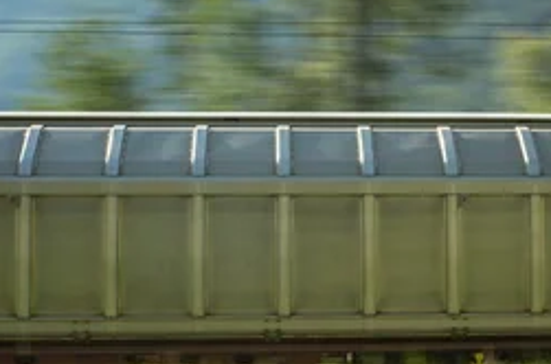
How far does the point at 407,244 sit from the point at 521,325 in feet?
5.62

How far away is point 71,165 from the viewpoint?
1551cm

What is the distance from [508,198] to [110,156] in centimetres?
479

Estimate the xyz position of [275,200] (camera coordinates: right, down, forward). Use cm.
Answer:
(0, 22, 1537)

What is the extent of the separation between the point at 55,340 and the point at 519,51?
4041 centimetres

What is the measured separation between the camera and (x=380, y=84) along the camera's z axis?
41528 millimetres

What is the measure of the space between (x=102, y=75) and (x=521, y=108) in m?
17.1

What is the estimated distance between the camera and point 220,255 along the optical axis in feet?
50.7

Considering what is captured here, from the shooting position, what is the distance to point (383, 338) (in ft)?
51.2

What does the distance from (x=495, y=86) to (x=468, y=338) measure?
41.7 meters

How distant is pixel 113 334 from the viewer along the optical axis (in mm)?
15457

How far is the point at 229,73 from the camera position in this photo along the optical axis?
45.8 m

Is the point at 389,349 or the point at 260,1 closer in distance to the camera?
the point at 389,349

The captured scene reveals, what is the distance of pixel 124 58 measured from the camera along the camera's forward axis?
53.2 metres

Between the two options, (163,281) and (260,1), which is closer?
(163,281)

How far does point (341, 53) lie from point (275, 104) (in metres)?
3.72

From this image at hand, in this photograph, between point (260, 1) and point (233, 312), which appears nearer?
point (233, 312)

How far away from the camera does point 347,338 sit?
51.0ft

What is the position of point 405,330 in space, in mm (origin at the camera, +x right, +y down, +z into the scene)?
(1552, 1776, 15373)

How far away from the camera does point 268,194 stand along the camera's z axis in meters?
15.3

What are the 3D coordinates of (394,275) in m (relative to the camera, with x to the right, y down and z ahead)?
(1.42, 1.12, 15.38)
